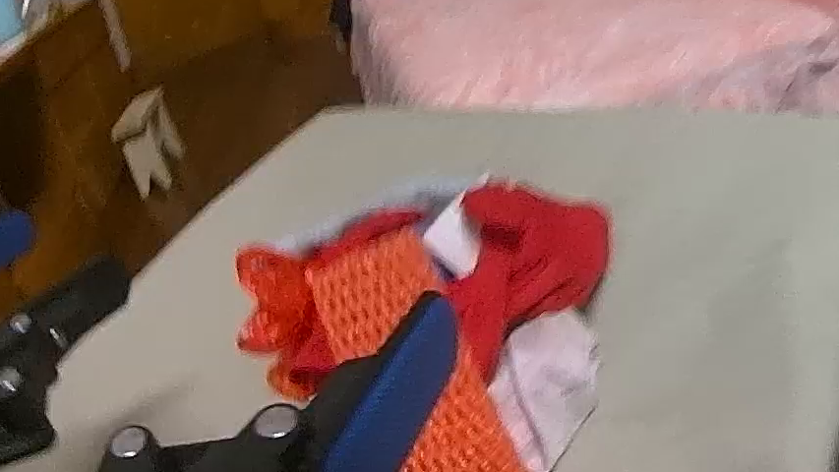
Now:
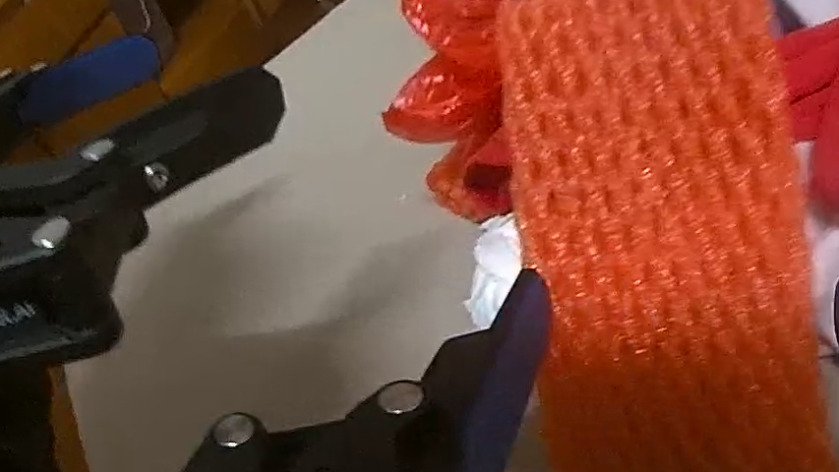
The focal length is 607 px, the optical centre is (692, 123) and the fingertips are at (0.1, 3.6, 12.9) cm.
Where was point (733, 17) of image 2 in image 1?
[416, 277]
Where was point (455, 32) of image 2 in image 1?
[270, 291]
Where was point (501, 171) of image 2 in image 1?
[308, 372]
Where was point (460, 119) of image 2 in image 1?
[280, 341]
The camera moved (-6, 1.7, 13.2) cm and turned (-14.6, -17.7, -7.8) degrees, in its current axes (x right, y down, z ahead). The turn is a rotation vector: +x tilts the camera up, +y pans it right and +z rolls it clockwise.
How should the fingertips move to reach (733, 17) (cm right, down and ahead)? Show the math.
In image 1: (416, 277)
Lens distortion: too large to triangulate
Estimated depth ≈ 13.3 cm
Right of the camera = (x - centre x) · depth / focal length = (733 - 692) · 13.3 / 607 = 0.9 cm
Down from the camera = (y - centre y) · depth / focal length = (17 - 123) · 13.3 / 607 = -2.3 cm
From the fingertips = (right, down, depth) - fingertips = (0.9, -2.3, 13.3) - (0.1, 3.6, 12.9) = (0.8, -5.9, 0.4) cm
Between the fingers? no
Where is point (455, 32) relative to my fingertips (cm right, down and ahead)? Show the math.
In image 1: (270, 291)
Lens distortion: too large to triangulate
Estimated depth ≈ 17.2 cm
Right of the camera ≈ -7.1 cm
Down from the camera ≈ -2.7 cm
From the fingertips = (right, down, depth) - fingertips = (-7.1, -2.7, 17.2) - (0.1, 3.6, 12.9) = (-7.2, -6.3, 4.3) cm
Between the fingers? no
